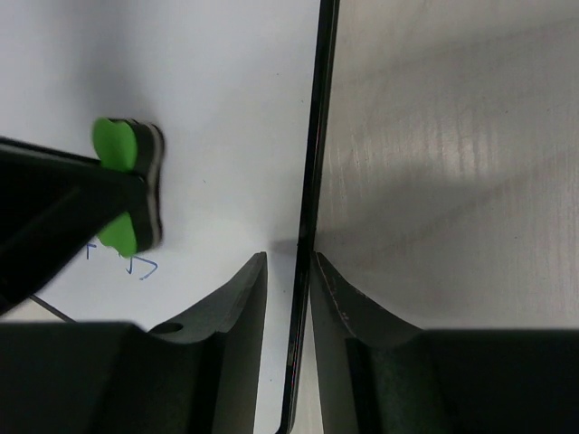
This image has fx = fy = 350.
1. What's the depth of the point at (176,218) in this frame (centimetres)? Answer in a sentence.
In this image, the depth of the point at (176,218) is roughly 18.9 centimeters.
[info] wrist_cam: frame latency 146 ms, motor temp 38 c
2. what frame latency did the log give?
the frame latency was 146 ms.
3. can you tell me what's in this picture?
a close-up of a white board with a black edge on a light wooden surface, with a green and black block by a dark arm on the left and black gripper fingers at the bottom.
4. Estimate the camera's range to the point at (175,289). [centimetres] Answer in a sentence.
In this image, the depth of the point at (175,289) is roughly 20.2 centimeters.
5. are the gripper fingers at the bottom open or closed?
nearly closed
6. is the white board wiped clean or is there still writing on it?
still has some blue marks
